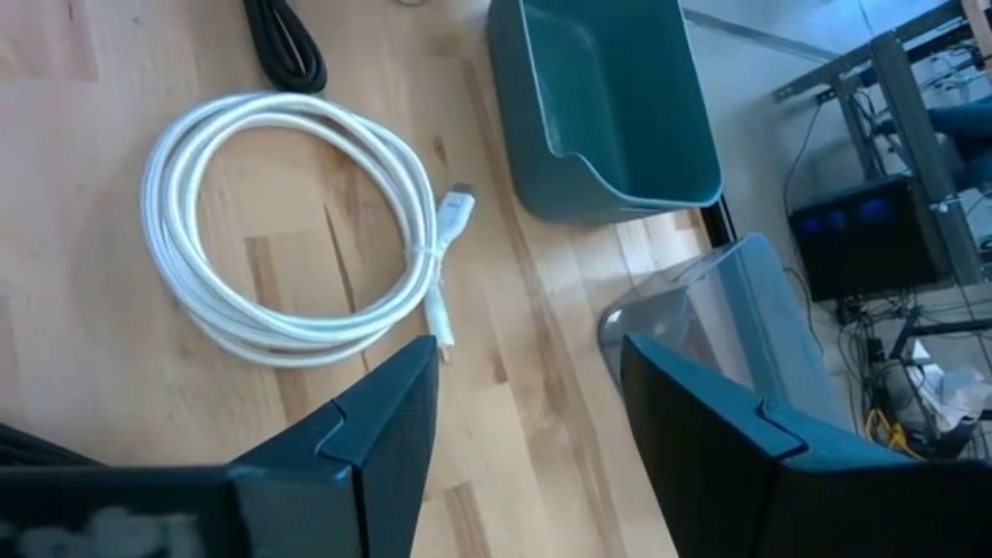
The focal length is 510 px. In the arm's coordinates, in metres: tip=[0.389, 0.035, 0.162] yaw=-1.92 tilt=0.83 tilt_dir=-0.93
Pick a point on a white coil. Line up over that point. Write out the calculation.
White coil: pixel (295, 233)
Spot straight below the gripper: (334, 403)
Offset right in the image ~ -0.029 m
Offset up in the image ~ 0.085 m
Image right, in the arm's axes = (cos(yaw), sin(yaw)) = (cos(-1.92), sin(-1.92)) = (-0.342, -0.940)
Image up, in the arm's axes = (-sin(yaw), cos(yaw)) = (0.940, -0.342)
Move = offset right * image right + offset up * image up = -0.029 * (-0.342, -0.940) + 0.085 * (0.940, -0.342) = (0.090, -0.002) m
Goal = tip + move = (0.389, 0.035) + (0.090, -0.002) = (0.479, 0.033) m
Distance to move = sqrt(0.090**2 + (-0.002)**2) = 0.090 m
Lined up before the move (within 0.02 m)? 0.090 >= 0.02, so no
